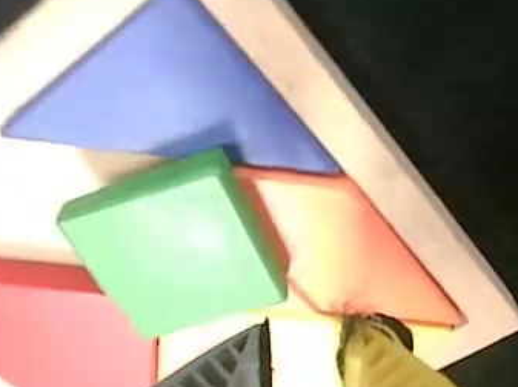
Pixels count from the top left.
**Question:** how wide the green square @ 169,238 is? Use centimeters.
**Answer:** 4 cm wide.

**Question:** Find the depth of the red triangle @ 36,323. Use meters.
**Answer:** Somewhere near 0.16 m.

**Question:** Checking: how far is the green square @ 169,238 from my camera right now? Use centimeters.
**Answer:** Depth: 13 cm.

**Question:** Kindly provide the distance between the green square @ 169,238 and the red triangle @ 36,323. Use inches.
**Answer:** Close to 2 in.

